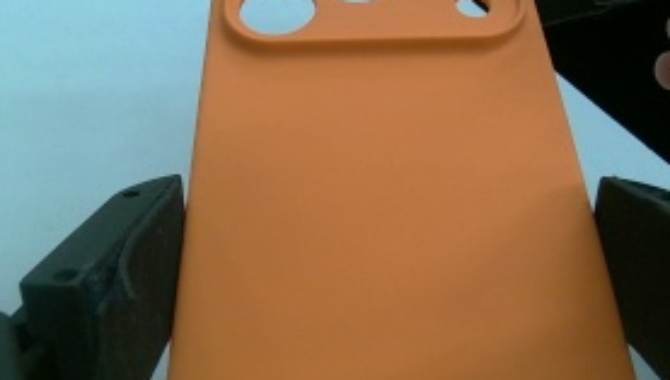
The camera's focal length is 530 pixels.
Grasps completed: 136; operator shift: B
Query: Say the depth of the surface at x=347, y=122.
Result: 9.4 cm.
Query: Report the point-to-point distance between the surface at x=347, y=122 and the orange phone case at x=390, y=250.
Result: 2.5 cm.
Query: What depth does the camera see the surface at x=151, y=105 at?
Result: 23.5 cm.
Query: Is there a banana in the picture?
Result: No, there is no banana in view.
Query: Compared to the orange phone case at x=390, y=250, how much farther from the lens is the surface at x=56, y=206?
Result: 9.6 cm.
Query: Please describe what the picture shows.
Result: An orange phone case with camera cutouts is positioned between two dark gripper fingers above a pale bluish surface.
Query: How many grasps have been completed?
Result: 136 grasps
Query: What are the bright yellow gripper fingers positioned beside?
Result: The gripper fingers are black, not yellow.
